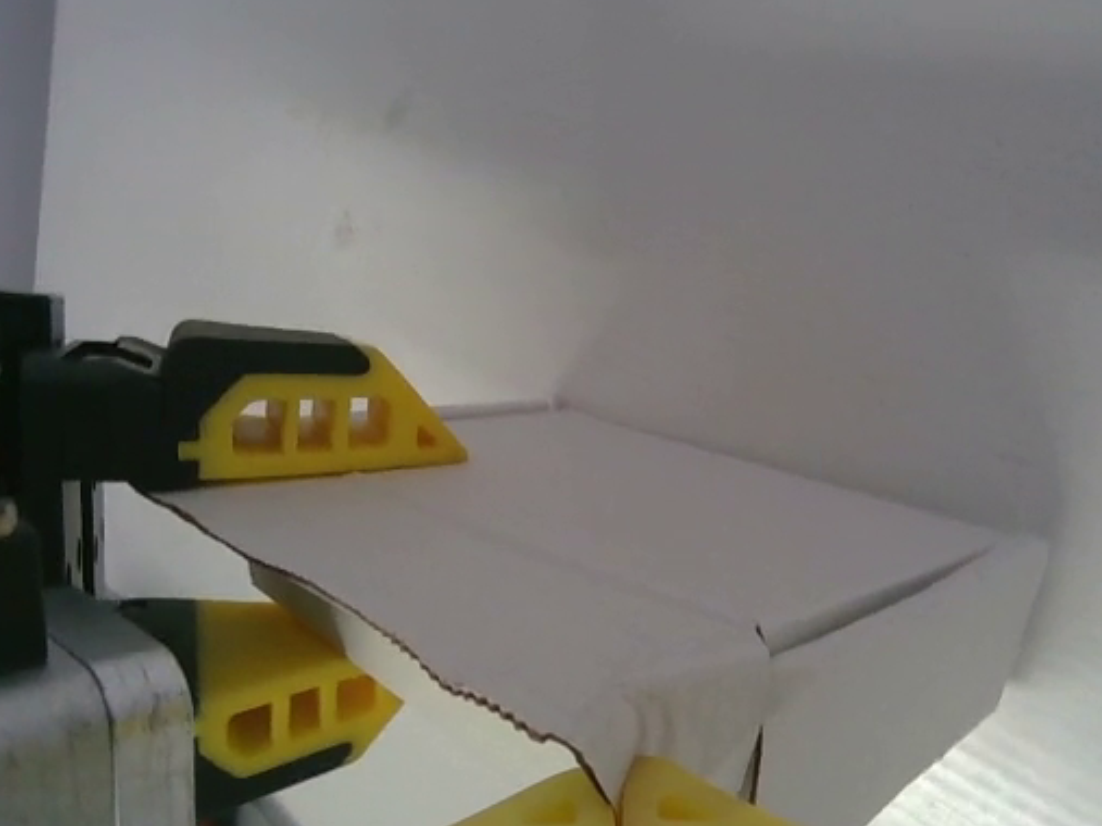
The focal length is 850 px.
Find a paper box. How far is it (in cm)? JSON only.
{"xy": [598, 592], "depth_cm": 11.8}
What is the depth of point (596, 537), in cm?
14.3
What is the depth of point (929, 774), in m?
0.200
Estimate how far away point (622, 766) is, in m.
0.087
